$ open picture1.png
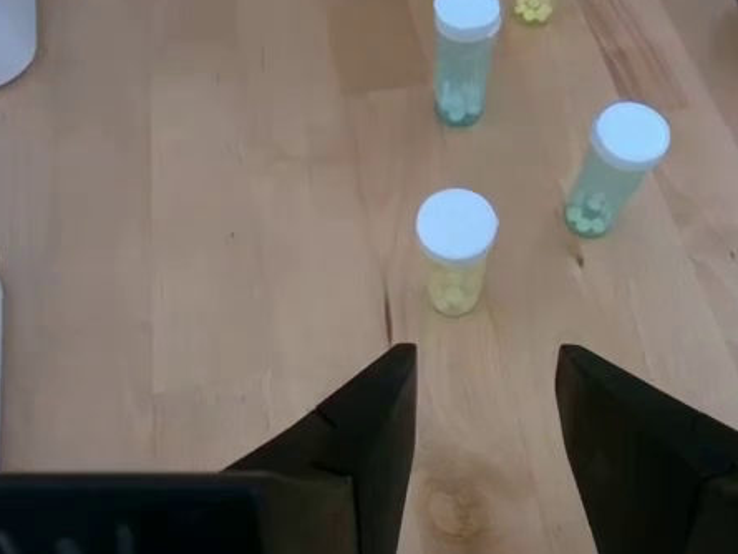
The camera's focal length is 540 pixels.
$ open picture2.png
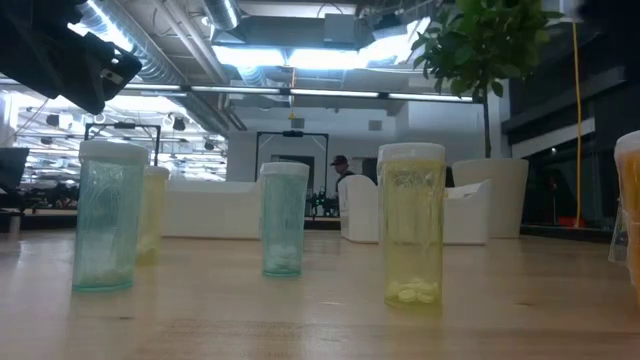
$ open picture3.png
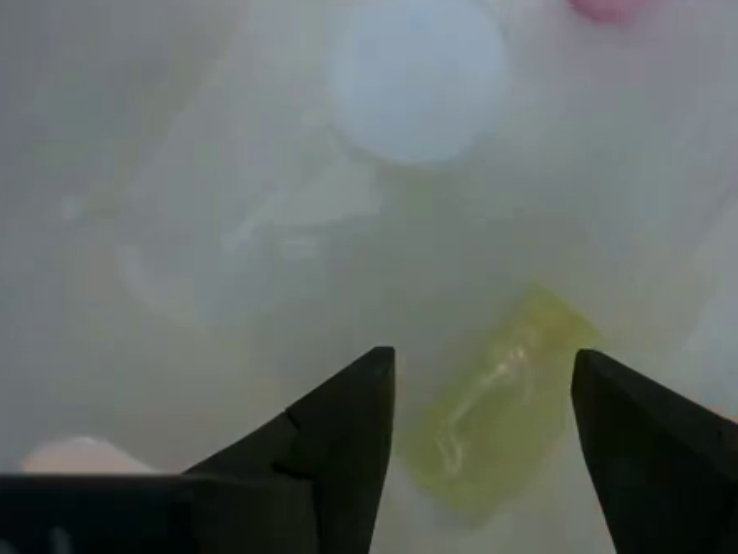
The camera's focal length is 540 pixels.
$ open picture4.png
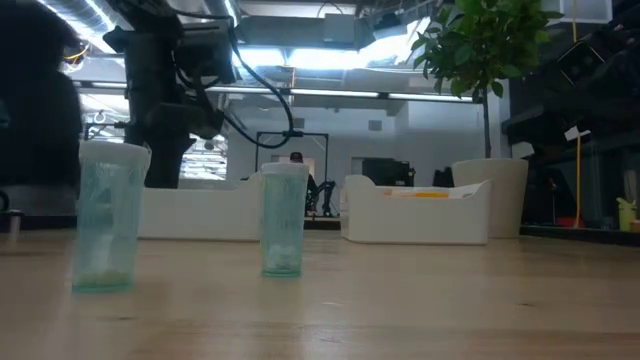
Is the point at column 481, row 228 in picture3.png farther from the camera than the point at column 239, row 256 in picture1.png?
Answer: no
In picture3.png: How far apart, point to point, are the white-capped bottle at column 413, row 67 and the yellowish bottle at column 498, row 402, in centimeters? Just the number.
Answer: 9.2
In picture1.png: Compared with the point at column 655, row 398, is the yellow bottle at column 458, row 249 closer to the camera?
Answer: no
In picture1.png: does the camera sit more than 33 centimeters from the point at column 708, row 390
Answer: no
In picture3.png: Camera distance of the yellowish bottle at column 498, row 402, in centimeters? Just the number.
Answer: 14.7
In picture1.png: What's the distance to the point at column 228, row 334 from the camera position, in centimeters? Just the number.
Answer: 23.9
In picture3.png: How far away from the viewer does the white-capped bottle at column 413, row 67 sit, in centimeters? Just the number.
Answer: 13.3
